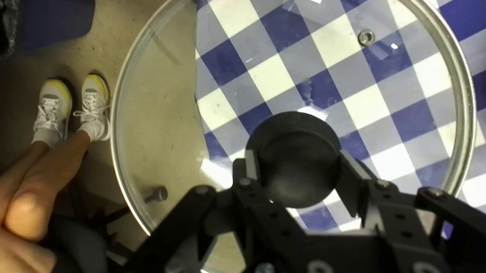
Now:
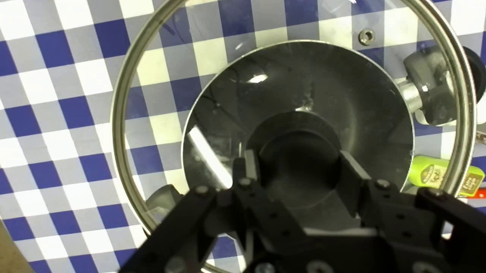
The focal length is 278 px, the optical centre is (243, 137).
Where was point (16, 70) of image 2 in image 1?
[246, 67]
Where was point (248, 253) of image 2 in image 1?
on the gripper
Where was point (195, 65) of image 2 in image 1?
out of view
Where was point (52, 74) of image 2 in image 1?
[285, 57]
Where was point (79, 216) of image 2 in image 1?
[333, 211]
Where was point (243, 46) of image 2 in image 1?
out of view
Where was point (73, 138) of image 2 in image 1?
hidden
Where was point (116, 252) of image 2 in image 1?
hidden
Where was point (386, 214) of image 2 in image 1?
on the gripper
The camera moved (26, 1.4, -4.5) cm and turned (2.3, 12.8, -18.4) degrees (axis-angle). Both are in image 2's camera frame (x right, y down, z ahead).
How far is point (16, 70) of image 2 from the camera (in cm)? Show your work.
Match in image 1: (246, 67)
Lens distortion: small
Corrected for the turn = (246, 67) rotated by (-2.3, -12.8, 18.4) degrees = (205, 72)
Shift in x = 205 - 16 = 189 px
Pixels from centre = 205 - 243 = -38 px
Depth = (focal length · move right - pixels from centre · move ahead) / shift = (278 · 26 - (-38) · (-4.5)) / 189 = (7228 - 171) / 189 = 7057 / 189 = 37.3 cm
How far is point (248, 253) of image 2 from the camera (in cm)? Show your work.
Match in image 1: it moves with the camera, so can't triangulate
Depth by eye ≈ 11.1 cm
